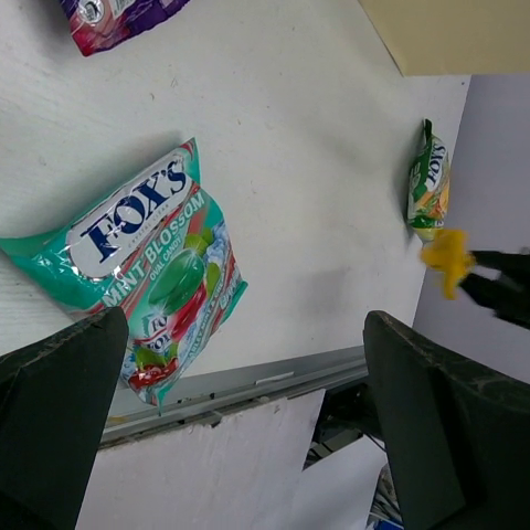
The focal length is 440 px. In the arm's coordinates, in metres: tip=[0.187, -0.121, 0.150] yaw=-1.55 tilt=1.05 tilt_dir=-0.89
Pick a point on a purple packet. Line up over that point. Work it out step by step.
Purple packet: pixel (102, 24)
Where the gripper would land: (70, 262)
Gap right in the picture ≈ 0.035 m
Gap up in the picture ≈ 0.108 m
Picture right, in the arm's axes = (cos(yaw), sin(yaw)) = (cos(-1.55), sin(-1.55)) = (0.021, -1.000)
Picture up, in the arm's axes = (-sin(yaw), cos(yaw)) = (1.000, 0.021)
Move = gap right × picture right + gap up × picture up = 0.035 × (0.021, -1.000) + 0.108 × (1.000, 0.021) = (0.109, -0.033) m
Target = tip + move = (0.187, -0.121) + (0.109, -0.033) = (0.296, -0.154) m
Length of the move = √(0.109² + (-0.033)²) = 0.114 m
Lined up already (within 0.02 m)? 0.114 ≥ 0.02, so no
